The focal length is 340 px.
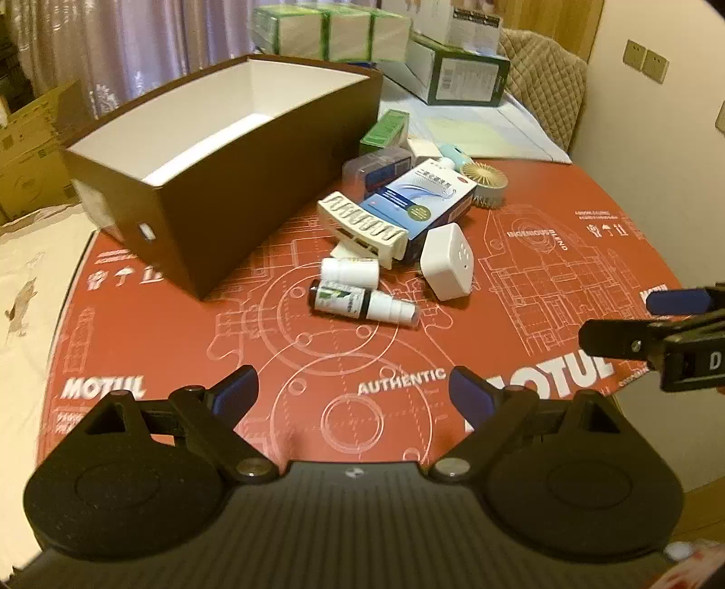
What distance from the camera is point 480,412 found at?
4.22 inches

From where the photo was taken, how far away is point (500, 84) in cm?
60.4

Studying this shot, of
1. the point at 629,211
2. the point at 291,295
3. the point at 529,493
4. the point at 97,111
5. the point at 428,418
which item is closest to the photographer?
the point at 529,493

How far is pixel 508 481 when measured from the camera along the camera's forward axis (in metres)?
0.05

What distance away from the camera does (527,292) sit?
1.008 ft

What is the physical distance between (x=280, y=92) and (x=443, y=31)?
368 mm

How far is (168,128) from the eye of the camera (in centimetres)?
38.4

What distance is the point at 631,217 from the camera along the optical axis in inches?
30.19

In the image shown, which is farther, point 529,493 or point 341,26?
point 341,26

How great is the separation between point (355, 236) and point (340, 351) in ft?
0.33

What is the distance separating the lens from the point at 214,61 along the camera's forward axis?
119.7cm

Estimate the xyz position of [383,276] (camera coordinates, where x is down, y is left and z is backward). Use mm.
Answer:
(-10, -26, -308)

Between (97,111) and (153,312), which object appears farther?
(97,111)

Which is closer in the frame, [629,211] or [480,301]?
[480,301]

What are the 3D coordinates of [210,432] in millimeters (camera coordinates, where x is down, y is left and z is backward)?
(36, 36, -72)

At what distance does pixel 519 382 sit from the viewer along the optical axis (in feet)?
0.80

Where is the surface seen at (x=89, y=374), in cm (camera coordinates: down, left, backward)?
(7.4, 22.5, -21.2)

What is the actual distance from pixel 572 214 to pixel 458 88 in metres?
0.37

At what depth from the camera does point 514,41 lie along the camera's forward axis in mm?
663

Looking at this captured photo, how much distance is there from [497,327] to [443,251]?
0.09 m

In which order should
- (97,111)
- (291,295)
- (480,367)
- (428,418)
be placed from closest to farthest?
1. (428,418)
2. (480,367)
3. (291,295)
4. (97,111)

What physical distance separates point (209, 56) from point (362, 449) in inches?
64.96

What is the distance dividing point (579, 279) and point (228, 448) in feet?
1.27
